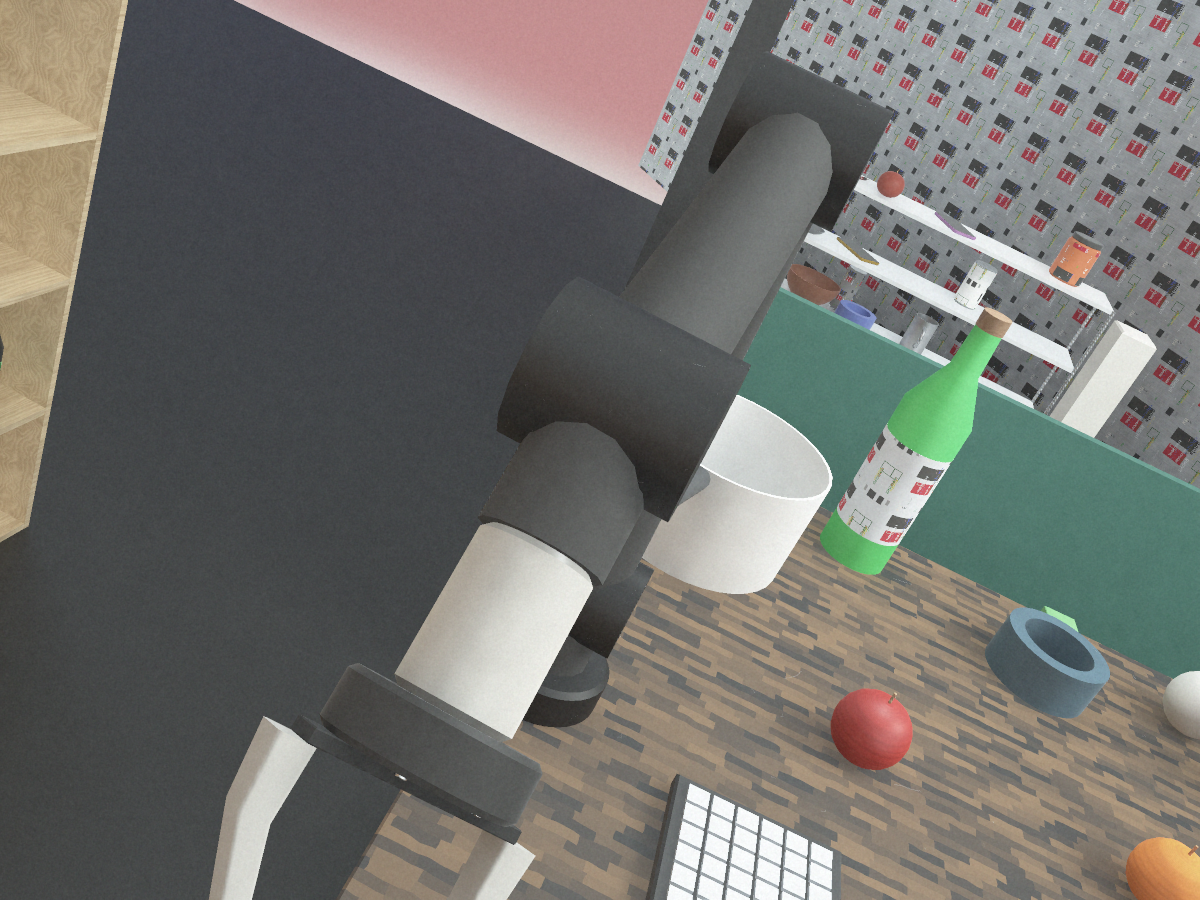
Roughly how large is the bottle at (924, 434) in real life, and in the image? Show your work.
Real span ≈ 30.6 cm
Opposite edges: (845, 565), (999, 312)
Apparent span = √((999 − 845)² + (565 − 312)²) = 296 px
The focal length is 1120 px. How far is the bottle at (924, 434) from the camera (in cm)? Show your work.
Distance from the camera = focal length × real span ÷ apparent span = 1120 × 30.6 ÷ 296 = 115.8 cm
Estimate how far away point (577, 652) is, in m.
0.793
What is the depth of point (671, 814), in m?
0.759
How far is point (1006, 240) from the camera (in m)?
4.124
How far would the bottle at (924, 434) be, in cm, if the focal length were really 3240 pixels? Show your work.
Distance from the camera = focal length × real span ÷ apparent span = 3240 × 30.6 ÷ 296 = 334.9 cm
